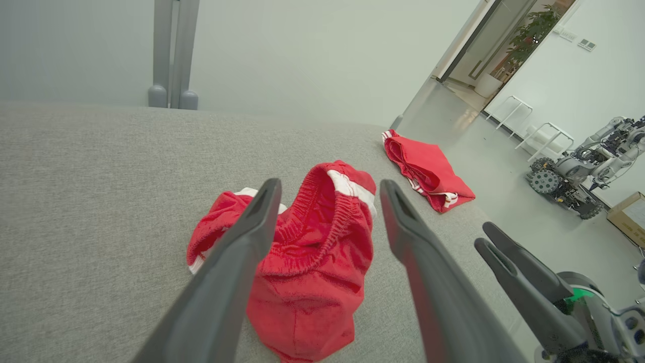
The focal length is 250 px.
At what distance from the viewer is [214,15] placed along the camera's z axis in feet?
1.78

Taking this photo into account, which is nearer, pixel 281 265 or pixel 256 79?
pixel 281 265

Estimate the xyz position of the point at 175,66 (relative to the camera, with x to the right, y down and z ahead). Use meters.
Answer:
(-0.357, -0.258, 0.583)

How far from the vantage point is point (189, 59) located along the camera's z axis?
0.58 meters

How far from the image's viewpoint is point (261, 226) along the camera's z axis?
0.08 metres

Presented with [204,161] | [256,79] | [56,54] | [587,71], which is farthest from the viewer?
[587,71]

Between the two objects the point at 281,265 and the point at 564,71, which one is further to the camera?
the point at 564,71

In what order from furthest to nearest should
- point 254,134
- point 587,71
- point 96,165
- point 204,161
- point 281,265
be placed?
point 587,71 → point 254,134 → point 204,161 → point 96,165 → point 281,265

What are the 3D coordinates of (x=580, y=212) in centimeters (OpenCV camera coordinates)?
(236.2, 36.1, 214.1)

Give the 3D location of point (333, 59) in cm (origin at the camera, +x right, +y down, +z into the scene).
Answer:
(3.5, -36.3, 78.1)

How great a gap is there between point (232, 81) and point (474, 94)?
4.50m

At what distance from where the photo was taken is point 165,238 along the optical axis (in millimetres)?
217

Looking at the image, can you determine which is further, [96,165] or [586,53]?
[586,53]

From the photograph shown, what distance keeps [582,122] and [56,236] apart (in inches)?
157.85

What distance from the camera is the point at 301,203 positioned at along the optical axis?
7.44 inches

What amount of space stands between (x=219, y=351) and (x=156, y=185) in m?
0.25

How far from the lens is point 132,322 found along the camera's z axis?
168mm

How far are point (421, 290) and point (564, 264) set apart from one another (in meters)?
2.12

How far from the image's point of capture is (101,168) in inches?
9.44

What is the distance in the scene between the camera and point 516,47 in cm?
371.0

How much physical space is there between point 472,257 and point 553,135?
348.6 centimetres

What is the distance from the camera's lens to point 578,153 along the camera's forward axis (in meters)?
2.08

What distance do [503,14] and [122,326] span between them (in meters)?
5.32
